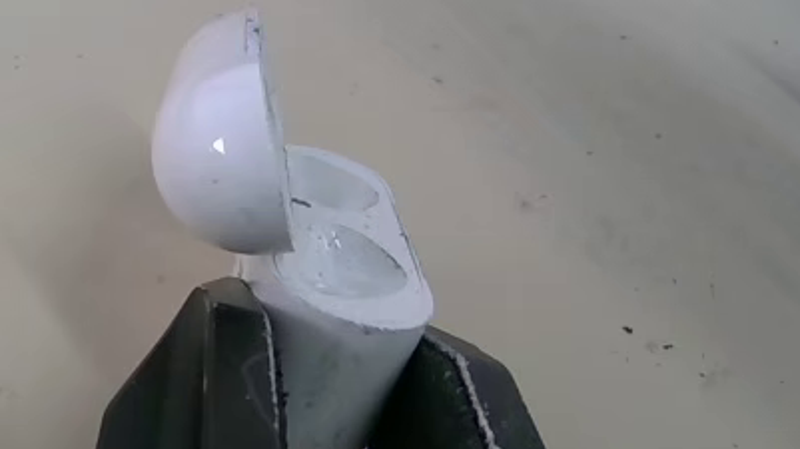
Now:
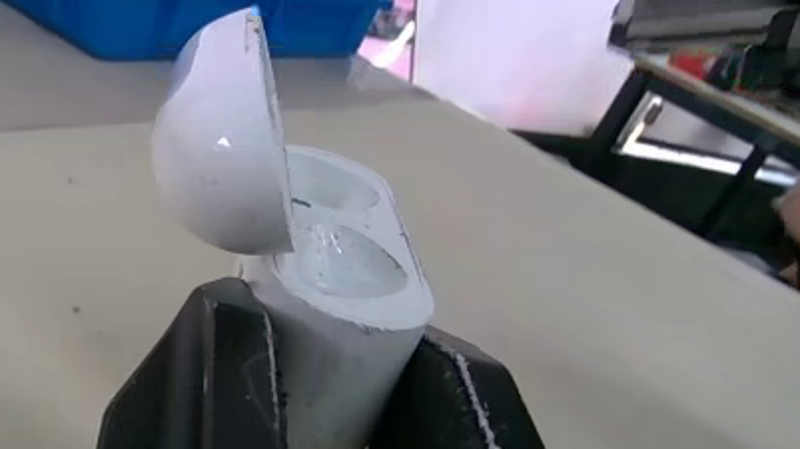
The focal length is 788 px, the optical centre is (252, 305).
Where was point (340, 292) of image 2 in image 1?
moved
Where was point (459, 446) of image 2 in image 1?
on the gripper
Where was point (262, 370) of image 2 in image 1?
on the gripper
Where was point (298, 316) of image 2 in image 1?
moved
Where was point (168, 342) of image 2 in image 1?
on the gripper
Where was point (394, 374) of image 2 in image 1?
on the gripper
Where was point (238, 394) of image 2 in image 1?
on the gripper
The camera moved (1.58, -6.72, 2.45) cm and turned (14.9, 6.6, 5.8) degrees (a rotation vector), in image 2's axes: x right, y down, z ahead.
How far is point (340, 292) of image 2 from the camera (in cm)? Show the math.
Match in image 1: it moved, so can't triangulate
Estimated depth ~ 8.0 cm
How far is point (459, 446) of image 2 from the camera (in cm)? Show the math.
Match in image 1: it moves with the camera, so can't triangulate
Estimated depth ~ 7.0 cm
